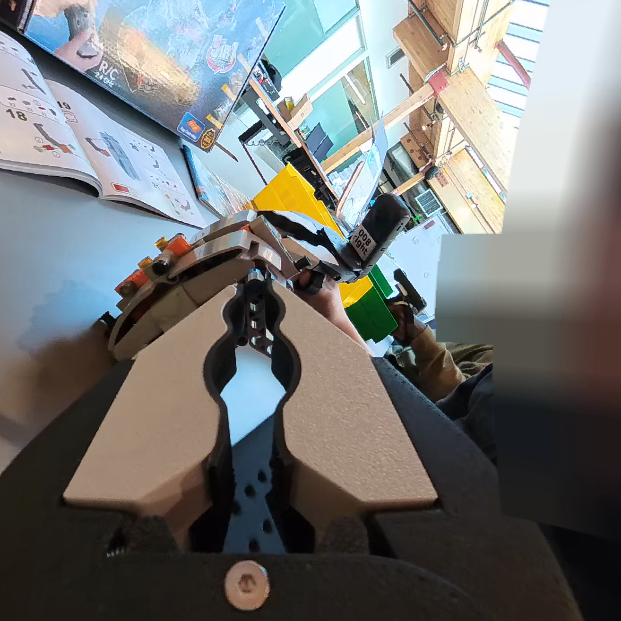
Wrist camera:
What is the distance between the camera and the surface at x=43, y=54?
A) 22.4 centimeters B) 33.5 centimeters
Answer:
B) 33.5 centimeters
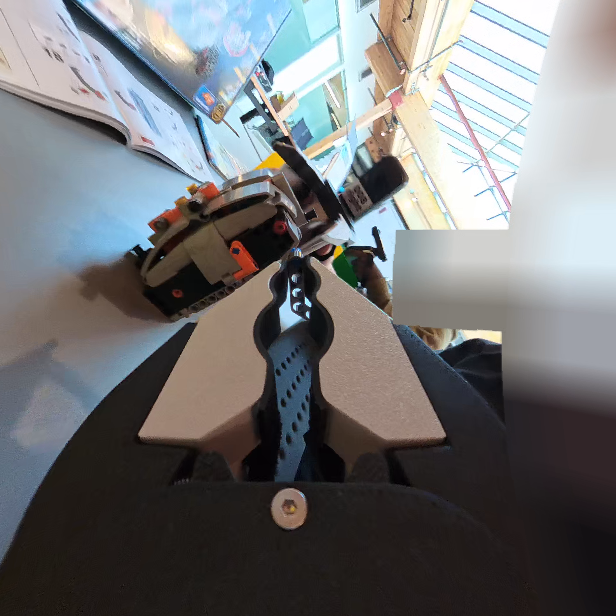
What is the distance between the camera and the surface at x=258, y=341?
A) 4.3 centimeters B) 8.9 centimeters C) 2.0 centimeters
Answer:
B) 8.9 centimeters
